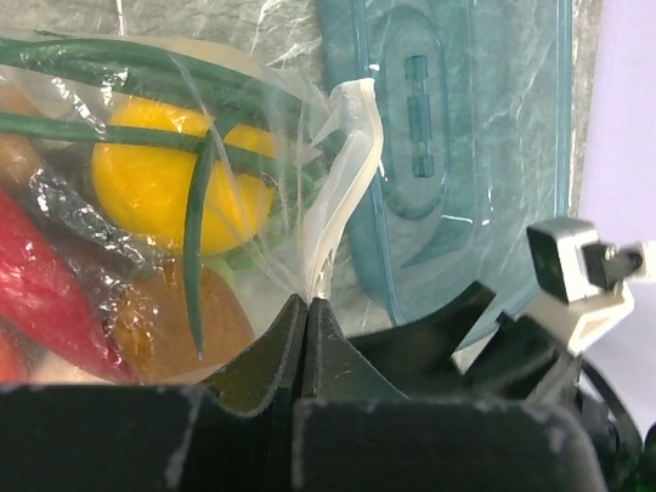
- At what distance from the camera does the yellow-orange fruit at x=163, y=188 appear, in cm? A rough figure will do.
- about 24 cm
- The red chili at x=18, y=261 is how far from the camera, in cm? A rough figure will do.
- about 21 cm
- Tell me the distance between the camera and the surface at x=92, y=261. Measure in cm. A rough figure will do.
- about 24 cm
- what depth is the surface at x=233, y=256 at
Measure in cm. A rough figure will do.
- about 26 cm
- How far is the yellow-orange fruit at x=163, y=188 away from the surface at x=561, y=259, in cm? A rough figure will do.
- about 20 cm
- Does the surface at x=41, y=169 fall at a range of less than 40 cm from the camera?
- yes
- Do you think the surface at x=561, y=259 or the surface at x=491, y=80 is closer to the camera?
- the surface at x=561, y=259
